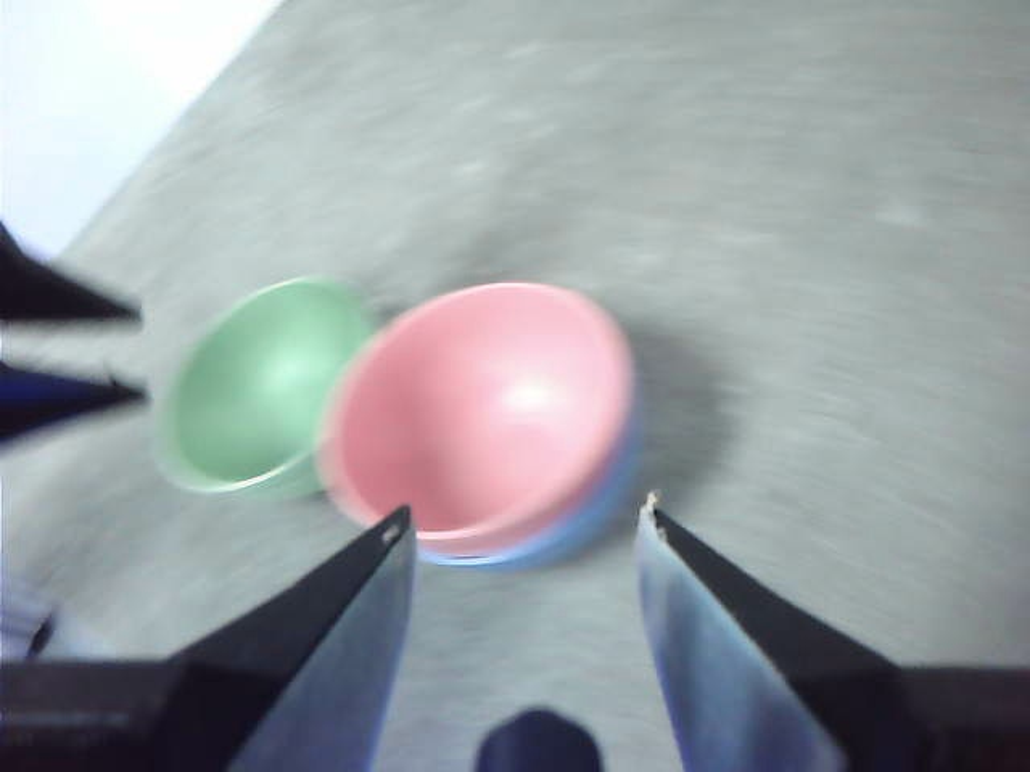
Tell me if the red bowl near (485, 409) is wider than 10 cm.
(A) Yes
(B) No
(A) Yes
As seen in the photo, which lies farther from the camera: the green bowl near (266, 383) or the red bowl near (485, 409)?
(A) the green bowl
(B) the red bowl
(A) the green bowl
